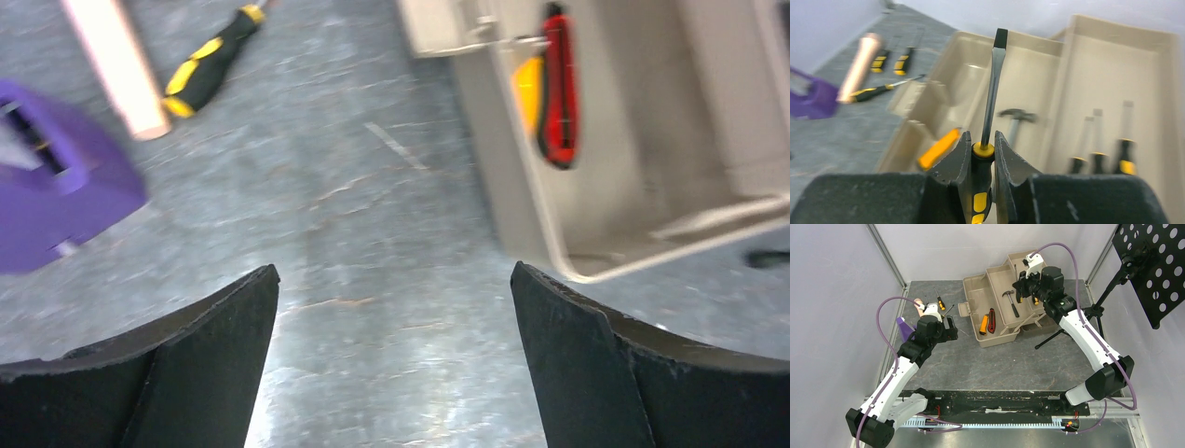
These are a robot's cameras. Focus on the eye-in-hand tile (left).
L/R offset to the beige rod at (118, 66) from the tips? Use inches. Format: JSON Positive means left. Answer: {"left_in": 7.9}
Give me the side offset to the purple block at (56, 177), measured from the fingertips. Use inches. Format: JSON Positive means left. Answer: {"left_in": 8.0}
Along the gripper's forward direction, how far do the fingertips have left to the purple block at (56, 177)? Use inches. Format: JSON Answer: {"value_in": 3.7}
